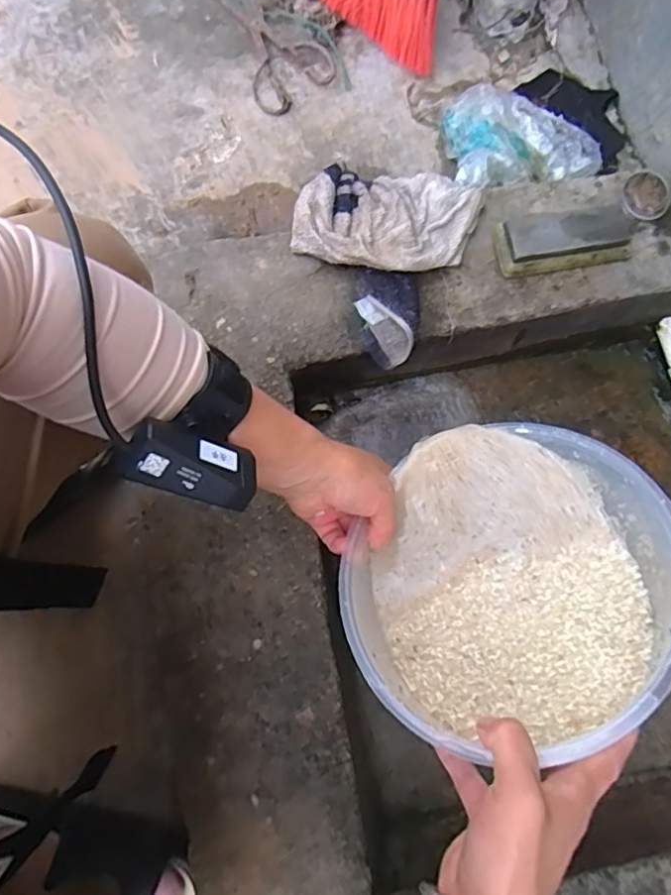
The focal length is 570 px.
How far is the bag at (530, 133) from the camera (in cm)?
68.2
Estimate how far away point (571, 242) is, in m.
0.558
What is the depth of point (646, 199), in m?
0.582
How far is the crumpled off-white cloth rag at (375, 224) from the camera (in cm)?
57.3
